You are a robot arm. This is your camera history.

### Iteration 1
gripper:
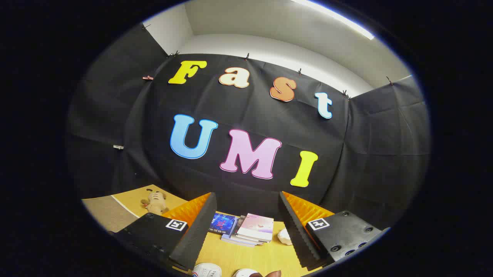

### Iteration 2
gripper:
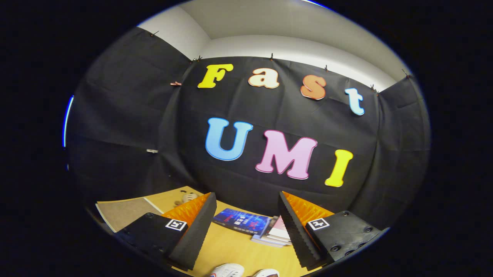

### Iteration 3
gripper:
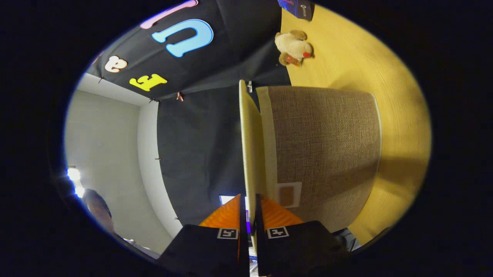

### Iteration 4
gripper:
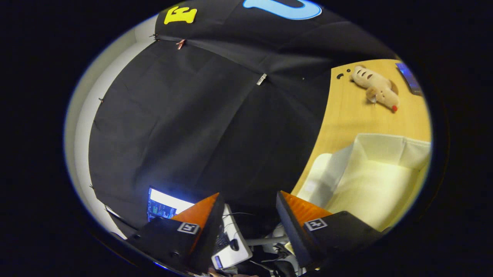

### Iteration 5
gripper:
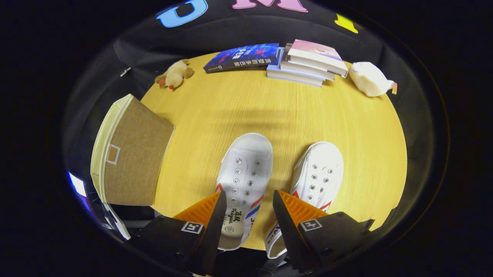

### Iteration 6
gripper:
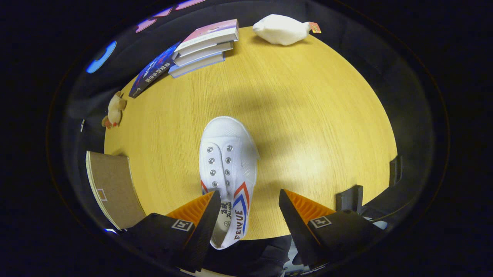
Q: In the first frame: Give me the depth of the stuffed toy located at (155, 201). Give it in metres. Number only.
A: 0.454
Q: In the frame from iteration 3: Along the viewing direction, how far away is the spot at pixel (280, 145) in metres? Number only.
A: 0.119
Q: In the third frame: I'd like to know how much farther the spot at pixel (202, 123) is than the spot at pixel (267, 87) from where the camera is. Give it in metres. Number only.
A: 0.962
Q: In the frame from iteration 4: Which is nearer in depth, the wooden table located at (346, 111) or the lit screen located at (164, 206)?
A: wooden table
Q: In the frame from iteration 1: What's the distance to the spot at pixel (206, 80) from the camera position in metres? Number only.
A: 0.880
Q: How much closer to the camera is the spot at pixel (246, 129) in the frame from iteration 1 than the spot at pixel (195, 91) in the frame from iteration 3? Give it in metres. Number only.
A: 0.229
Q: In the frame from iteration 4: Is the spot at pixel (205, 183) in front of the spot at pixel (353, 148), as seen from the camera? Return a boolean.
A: false
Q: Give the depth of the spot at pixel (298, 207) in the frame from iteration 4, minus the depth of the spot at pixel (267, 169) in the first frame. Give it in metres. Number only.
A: -0.736
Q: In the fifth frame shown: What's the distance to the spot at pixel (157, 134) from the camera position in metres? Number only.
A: 0.257
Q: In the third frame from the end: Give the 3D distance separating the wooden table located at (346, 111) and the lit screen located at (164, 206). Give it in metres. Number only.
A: 1.047
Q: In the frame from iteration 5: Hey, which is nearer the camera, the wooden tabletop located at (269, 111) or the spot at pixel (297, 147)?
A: spot at pixel (297, 147)
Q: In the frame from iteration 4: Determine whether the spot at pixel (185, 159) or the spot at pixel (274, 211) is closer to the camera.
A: spot at pixel (185, 159)
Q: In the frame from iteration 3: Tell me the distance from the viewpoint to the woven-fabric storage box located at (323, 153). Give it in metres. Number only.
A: 0.116
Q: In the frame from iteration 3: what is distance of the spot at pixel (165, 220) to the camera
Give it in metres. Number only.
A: 1.245
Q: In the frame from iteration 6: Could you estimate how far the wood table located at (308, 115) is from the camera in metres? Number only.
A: 0.201
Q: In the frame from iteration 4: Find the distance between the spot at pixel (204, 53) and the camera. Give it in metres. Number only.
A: 0.648
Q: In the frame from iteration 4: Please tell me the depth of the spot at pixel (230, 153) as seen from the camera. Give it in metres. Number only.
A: 0.763
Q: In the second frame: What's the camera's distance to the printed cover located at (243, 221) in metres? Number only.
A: 0.524
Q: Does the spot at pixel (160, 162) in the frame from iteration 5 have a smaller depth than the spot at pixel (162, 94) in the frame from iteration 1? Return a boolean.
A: true
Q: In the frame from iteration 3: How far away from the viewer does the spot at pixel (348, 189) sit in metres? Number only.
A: 0.117
